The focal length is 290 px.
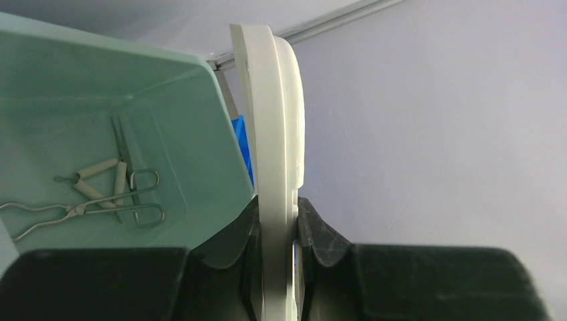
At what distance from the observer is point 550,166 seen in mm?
708

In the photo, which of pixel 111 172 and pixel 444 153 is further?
pixel 444 153

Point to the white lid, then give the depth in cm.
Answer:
(271, 100), 9.1 cm

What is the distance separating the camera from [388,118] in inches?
29.56

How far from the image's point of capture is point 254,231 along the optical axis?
0.298 ft

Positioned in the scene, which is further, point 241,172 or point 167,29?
point 167,29

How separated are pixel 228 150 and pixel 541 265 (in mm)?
928

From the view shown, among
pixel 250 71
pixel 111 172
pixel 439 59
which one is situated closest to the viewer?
pixel 250 71

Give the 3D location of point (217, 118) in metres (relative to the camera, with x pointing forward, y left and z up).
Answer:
(0.384, 0.088, 0.057)

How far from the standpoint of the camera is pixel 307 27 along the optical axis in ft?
2.302

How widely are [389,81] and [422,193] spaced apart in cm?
32.1

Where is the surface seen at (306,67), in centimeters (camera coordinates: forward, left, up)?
(75.1, -6.0, 24.5)

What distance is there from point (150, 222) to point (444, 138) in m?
0.702

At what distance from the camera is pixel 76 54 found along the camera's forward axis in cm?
21.7

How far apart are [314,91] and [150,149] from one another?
479 mm

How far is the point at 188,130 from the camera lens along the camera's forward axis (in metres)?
0.394

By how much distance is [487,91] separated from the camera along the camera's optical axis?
2.254ft

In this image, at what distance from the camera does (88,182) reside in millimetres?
329
